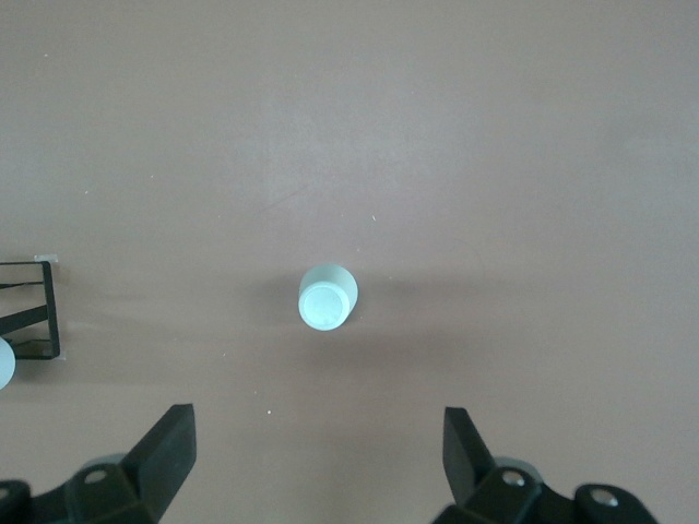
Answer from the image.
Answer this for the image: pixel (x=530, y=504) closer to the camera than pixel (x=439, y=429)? yes
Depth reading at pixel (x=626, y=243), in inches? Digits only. 21.1
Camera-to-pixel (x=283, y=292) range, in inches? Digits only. 21.7
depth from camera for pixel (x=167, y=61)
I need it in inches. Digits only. 20.2
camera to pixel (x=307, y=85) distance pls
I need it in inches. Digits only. 20.3
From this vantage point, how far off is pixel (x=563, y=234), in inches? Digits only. 21.1
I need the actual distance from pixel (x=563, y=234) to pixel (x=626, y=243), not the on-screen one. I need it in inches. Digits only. 3.3
